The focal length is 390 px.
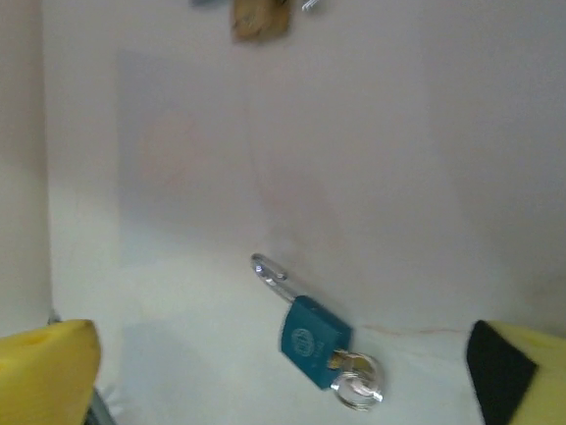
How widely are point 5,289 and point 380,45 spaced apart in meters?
0.723

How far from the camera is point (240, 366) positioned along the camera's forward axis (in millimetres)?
196

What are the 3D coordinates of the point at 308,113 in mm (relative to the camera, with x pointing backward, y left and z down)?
(-146, -10, -38)

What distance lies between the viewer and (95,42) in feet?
1.177

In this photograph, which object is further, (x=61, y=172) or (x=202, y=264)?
(x=61, y=172)

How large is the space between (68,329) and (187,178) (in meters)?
0.151

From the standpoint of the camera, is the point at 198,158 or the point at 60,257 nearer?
the point at 198,158

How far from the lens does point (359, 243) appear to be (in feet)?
0.433

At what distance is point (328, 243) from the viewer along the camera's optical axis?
143 mm

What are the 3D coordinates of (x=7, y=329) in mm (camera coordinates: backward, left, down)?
(-636, 459, 194)

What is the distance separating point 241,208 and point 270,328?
5.7cm

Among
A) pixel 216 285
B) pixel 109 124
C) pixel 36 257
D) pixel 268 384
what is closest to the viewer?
pixel 268 384

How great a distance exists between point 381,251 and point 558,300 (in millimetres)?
49

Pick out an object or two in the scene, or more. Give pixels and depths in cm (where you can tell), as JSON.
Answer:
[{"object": "blue padlock", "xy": [314, 342], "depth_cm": 14.0}, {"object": "ring", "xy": [357, 380]}]

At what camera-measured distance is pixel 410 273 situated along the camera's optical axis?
118mm

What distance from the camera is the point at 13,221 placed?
0.617 m

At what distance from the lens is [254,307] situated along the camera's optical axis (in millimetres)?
183

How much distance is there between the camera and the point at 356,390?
0.450ft
